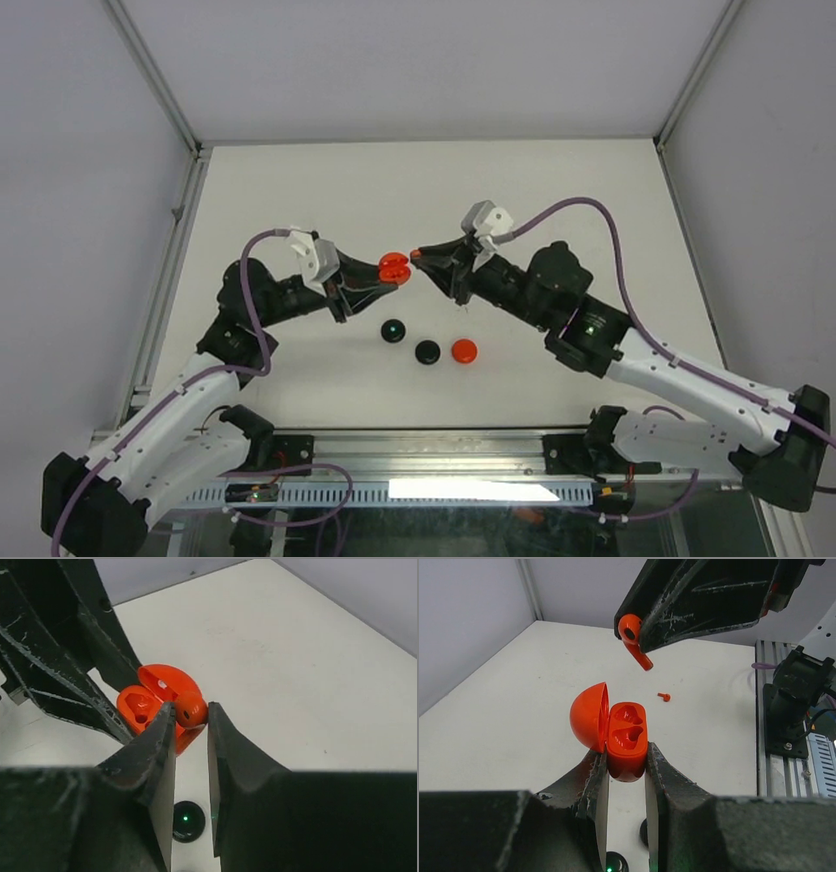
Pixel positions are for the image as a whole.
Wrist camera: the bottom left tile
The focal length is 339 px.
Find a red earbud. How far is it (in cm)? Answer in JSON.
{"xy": [193, 708], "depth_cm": 14.1}
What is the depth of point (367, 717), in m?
0.535
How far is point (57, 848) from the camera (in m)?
0.030
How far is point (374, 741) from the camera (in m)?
0.505
